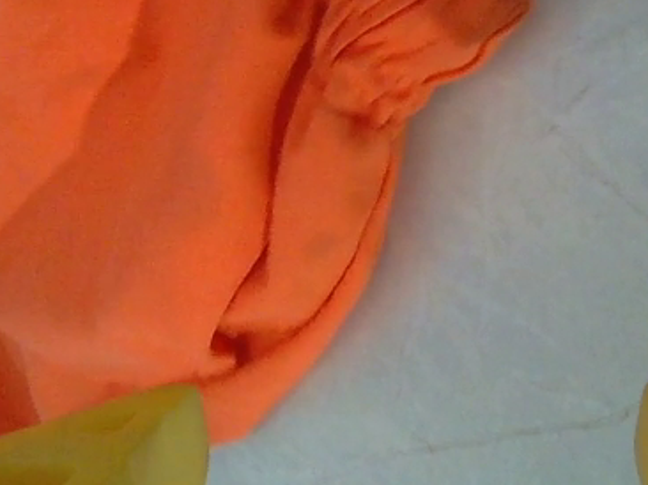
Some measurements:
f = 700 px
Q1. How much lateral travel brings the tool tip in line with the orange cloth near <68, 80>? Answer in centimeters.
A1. 10.0 cm left or so.

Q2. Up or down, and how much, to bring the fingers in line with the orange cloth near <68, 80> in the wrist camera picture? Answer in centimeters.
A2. Move 0.5 cm up.

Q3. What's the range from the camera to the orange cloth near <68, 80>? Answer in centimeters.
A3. Close to 19.9 cm.

